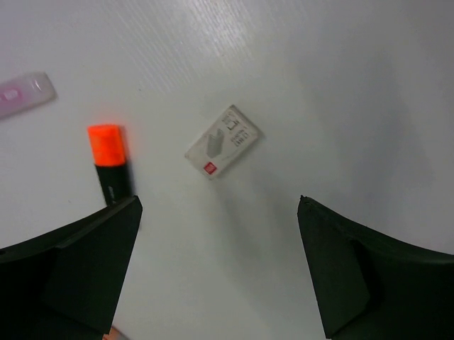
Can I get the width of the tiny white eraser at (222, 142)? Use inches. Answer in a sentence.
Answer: The tiny white eraser at (222, 142) has a width of 1.2in.
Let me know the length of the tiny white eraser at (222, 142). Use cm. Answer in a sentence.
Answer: The maximum extent of the tiny white eraser at (222, 142) is roughly 5.6cm.
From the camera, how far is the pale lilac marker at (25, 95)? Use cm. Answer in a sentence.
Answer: Looking through the camera, the pale lilac marker at (25, 95) is about 23.0cm away.
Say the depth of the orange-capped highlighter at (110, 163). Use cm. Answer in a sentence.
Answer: Looking through the camera, the orange-capped highlighter at (110, 163) is about 23.3cm away.
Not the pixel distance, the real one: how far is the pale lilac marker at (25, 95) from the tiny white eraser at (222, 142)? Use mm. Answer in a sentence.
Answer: Taking depth into account, the pale lilac marker at (25, 95) and the tiny white eraser at (222, 142) are 171mm apart.
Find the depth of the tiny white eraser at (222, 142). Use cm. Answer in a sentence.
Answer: The distance between the lens and the tiny white eraser at (222, 142) is 21.2cm.
